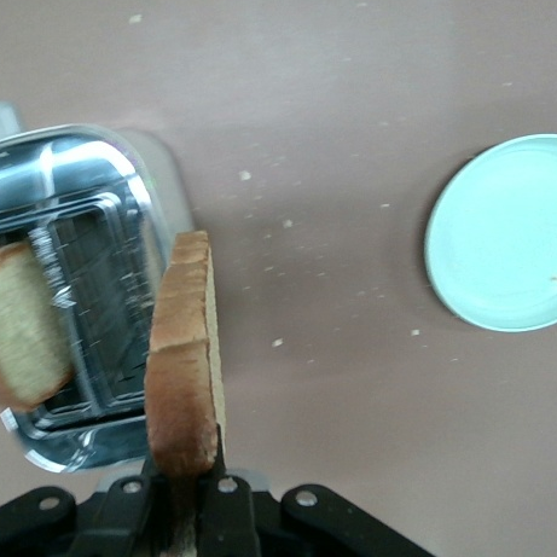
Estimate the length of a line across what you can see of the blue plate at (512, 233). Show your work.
Actual span: about 19.6 cm
Opposite edges: (512, 140), (512, 331)
Span in the image = 331 - 140 = 191 px
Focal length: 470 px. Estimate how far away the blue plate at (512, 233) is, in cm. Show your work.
Depth = focal length * actual span / span in the image = 470 * 19.6 / 191 = 48.2 cm
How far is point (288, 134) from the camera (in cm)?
45.8
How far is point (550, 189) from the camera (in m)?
0.46
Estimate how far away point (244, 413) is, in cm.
54.1
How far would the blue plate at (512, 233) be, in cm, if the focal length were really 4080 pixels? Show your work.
Depth = focal length * actual span / span in the image = 4080 * 19.6 / 191 = 418.7 cm
